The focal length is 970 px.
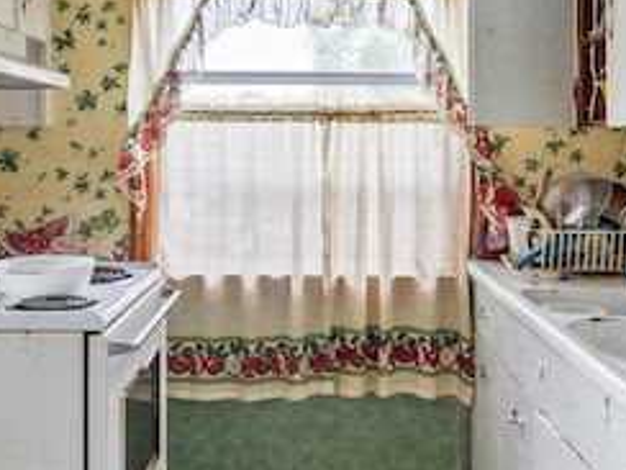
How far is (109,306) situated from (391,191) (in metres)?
1.30

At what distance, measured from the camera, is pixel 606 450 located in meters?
1.71

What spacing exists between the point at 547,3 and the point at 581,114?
1.15 feet

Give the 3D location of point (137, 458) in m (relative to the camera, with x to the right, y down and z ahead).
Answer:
(-0.42, 0.53, 2.37)

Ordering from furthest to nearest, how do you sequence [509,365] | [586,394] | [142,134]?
1. [142,134]
2. [509,365]
3. [586,394]

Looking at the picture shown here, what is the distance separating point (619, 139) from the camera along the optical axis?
3.21 meters

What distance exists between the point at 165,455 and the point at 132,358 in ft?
2.78

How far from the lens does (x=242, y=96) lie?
10.3ft

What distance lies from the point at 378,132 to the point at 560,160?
0.61 metres

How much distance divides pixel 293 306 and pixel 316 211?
313 millimetres

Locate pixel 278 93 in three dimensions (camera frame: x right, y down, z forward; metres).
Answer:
(-0.11, -0.47, 3.14)

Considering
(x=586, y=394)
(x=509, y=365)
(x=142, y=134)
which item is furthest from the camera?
(x=142, y=134)

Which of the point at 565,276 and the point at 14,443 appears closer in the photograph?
the point at 14,443

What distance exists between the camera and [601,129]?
321 centimetres

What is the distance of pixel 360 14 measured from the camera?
3.09 m

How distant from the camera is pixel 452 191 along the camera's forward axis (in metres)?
3.15

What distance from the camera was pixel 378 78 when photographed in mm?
3136

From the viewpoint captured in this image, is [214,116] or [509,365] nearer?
[509,365]

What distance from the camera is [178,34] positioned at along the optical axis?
3.09 metres

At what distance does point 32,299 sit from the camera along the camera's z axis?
219 centimetres

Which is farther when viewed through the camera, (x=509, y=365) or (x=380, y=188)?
(x=380, y=188)

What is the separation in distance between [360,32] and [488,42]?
0.46m

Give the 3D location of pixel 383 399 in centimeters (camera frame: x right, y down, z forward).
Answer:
(23, 53, 325)
